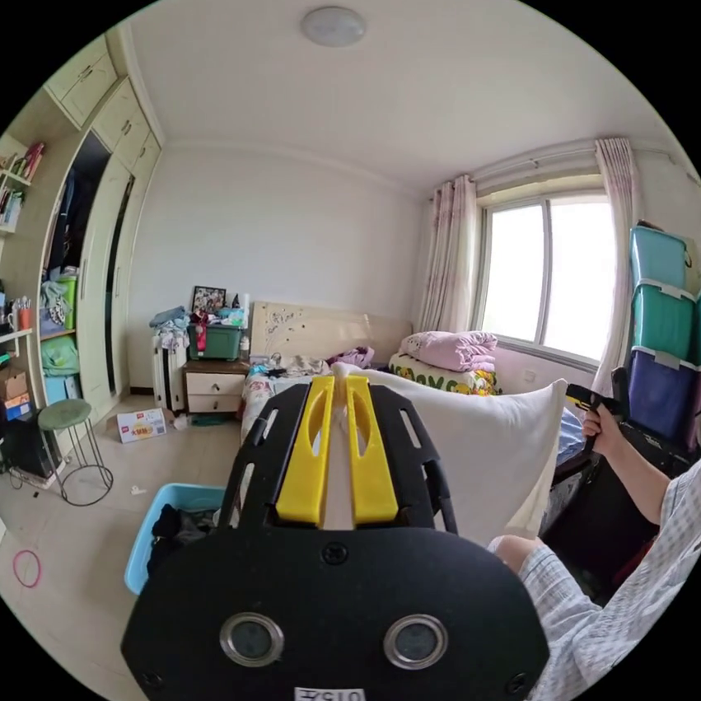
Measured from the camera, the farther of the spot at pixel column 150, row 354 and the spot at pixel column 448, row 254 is the spot at pixel column 448, row 254.
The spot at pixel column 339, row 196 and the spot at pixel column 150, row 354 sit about 369 centimetres from each other.
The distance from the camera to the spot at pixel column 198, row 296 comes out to 269 centimetres.
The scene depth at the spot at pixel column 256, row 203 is 280 centimetres.
